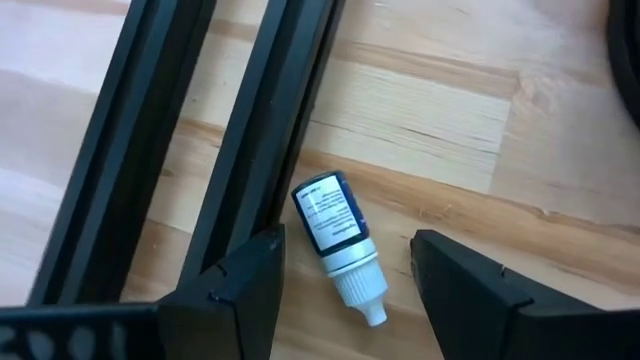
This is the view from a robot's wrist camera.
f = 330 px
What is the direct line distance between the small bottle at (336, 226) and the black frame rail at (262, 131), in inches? ~1.6 inches
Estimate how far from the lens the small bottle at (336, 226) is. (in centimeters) ~10.0 centimeters
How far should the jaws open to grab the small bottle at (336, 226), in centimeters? ~1.7 centimeters
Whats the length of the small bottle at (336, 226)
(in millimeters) ~51 millimeters
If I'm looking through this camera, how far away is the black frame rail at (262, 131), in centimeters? ~11.0 centimeters
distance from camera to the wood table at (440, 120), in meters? ~0.112 meters
